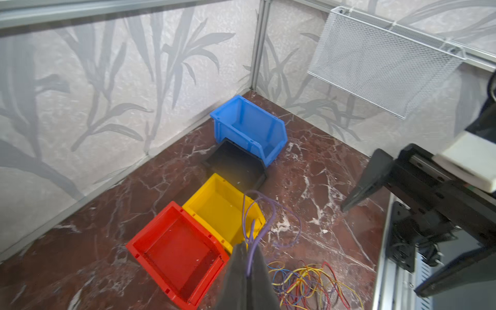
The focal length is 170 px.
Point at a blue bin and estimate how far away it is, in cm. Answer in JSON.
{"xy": [245, 124], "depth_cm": 71.2}
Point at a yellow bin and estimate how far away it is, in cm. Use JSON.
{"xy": [214, 206], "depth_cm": 50.4}
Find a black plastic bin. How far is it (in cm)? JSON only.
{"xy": [231, 162], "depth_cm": 60.3}
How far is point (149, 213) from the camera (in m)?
0.469
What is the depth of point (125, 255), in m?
0.407
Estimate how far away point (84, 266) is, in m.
0.385
